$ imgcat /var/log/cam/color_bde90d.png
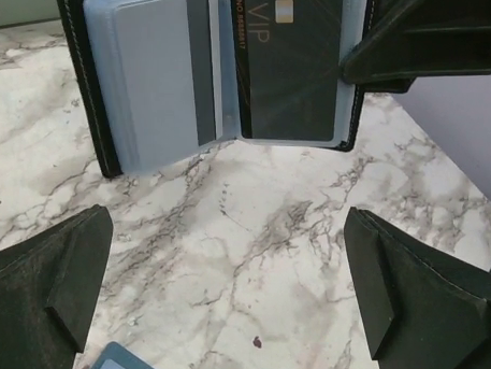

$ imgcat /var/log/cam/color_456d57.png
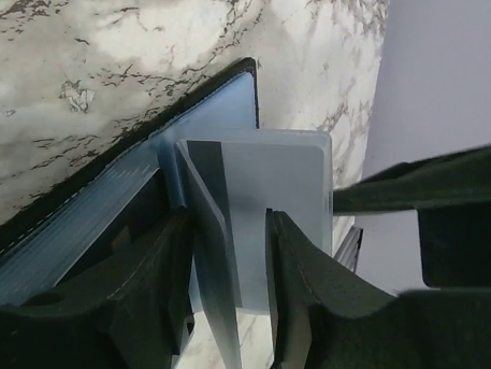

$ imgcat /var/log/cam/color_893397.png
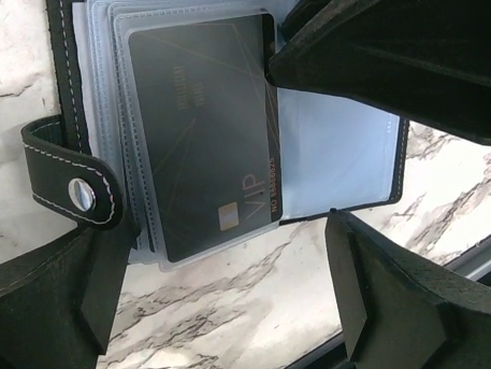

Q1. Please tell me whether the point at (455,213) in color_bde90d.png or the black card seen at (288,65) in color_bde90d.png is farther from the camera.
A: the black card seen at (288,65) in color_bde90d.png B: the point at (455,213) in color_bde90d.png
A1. B

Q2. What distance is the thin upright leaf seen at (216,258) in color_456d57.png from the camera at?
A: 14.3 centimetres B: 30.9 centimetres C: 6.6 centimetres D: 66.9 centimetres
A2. A

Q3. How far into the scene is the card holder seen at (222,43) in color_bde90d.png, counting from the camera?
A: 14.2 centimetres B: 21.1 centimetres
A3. B

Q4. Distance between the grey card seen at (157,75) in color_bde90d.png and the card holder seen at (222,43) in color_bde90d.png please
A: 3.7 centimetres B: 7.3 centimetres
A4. A

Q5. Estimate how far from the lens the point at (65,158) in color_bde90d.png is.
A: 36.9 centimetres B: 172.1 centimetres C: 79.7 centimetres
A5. A

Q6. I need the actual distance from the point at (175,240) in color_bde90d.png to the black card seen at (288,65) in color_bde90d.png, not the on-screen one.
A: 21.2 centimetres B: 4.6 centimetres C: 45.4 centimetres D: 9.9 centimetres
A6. A

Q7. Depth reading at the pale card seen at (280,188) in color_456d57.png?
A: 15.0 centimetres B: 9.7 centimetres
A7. A

